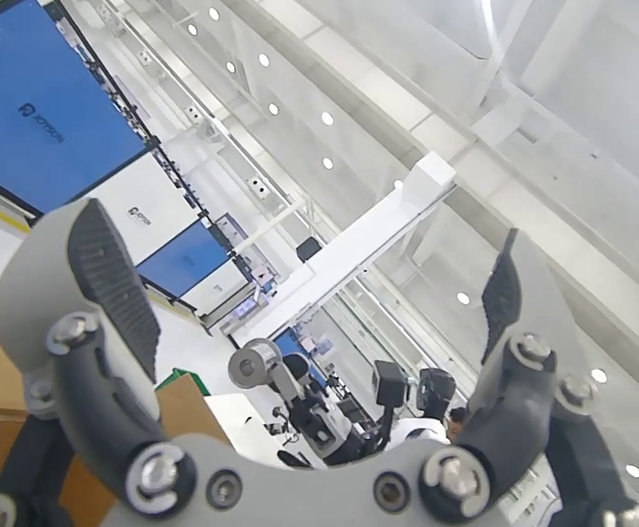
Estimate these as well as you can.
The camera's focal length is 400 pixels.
<question>From this vantage point, how far off is the point at [440, 107], in meters? Leave out the unit.</question>
<answer>5.4</answer>
<question>Looking at this photo, what's the depth of the point at [10, 128], in meters? Leave out the unit.</question>
<answer>2.1</answer>
<question>In terms of distance to the camera, which is greater: the point at [326, 58] or the point at [54, 36]?</question>
<answer>point at [326, 58]</answer>
